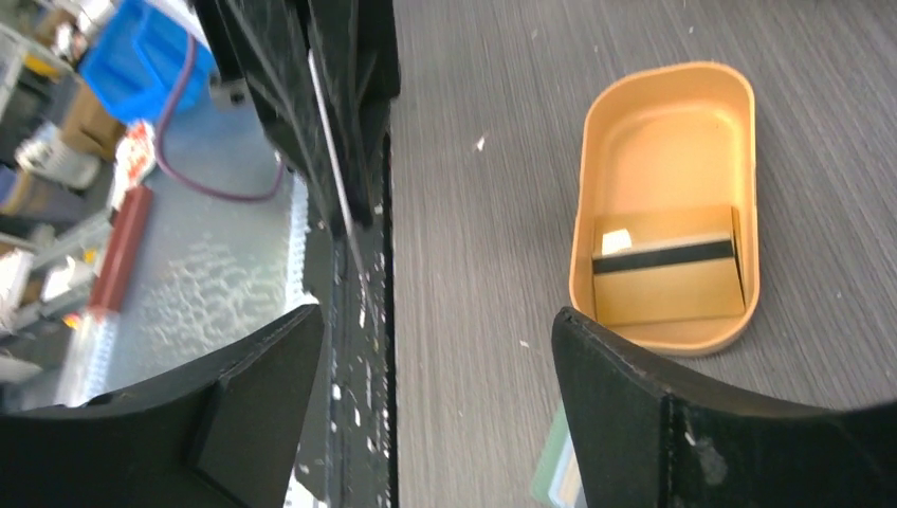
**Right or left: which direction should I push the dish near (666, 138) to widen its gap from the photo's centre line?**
Right

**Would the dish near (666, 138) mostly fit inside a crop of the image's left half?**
No

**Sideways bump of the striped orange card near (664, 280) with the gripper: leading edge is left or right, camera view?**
Right

